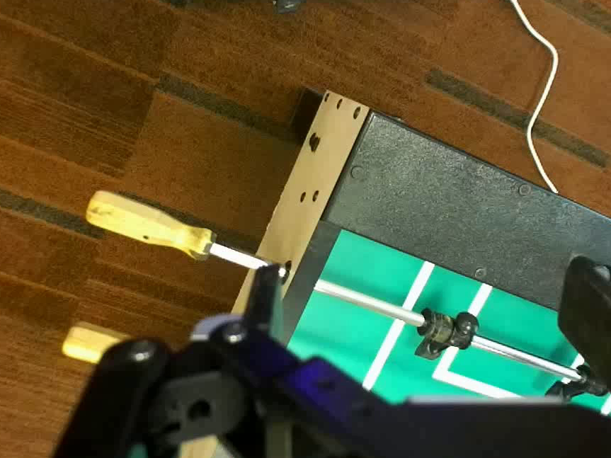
From where this photo was taken, how far away is the spot at pixel <188, 277>? (in metres) Roughly is fine. Leave out the unit.
1.3
How far away from the viewer does the spot at pixel <520, 384> sit? (in metres) Roughly is fine. Leave out the unit.
0.8
Say how much deeper the spot at pixel <401, 100> sits than the spot at pixel <295, 377>. (in metres) Roughly is fine. Leave out the unit.
1.2
